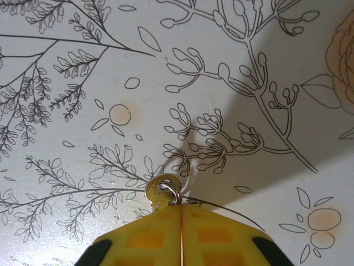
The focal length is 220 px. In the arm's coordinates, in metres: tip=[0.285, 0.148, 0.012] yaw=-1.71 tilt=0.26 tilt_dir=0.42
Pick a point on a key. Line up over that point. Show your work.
Key: pixel (163, 191)
Where the gripper would land: (182, 213)
Offset right in the picture ≈ -0.008 m
Offset up in the picture ≈ 0.010 m
Picture right, in the arm's axes = (cos(yaw), sin(yaw)) = (cos(-1.71), sin(-1.71)) = (-0.139, -0.990)
Picture up, in the arm's axes = (-sin(yaw), cos(yaw)) = (0.990, -0.139)
Move = offset right · picture right + offset up · picture up = -0.008 · (-0.139, -0.990) + 0.010 · (0.990, -0.139) = (0.011, 0.007) m
Goal = tip + move = (0.285, 0.148) + (0.011, 0.007) = (0.296, 0.155) m
Length of the move = √(0.011² + 0.007²) = 0.013 m
Lined up to begin with (within 0.02 m)? 0.013 < 0.02, so yes
